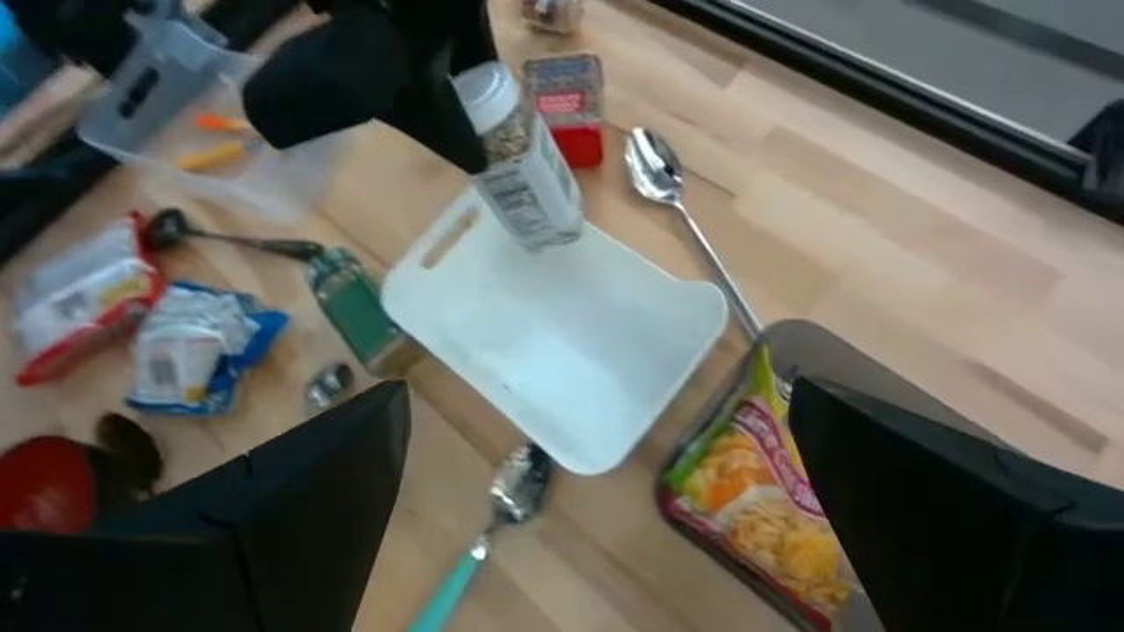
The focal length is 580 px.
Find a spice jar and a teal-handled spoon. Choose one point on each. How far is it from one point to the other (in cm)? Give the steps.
Spice jar: pixel (524, 183), depth ≈ 31.2 cm
Teal-handled spoon: pixel (520, 481), depth ≈ 38.2 cm
Offset across the image ≈ 18.3 cm
Depth offset = 38.2 - 31.2 = 7.0 cm
Distance = √(offset across the image² + depth offset²) = √(18.3² + 7.0²) = 19.6 cm
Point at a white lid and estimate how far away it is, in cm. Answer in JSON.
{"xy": [485, 86], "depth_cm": 28.6}
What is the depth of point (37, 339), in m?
0.48
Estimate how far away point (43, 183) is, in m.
0.55
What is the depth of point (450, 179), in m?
0.50
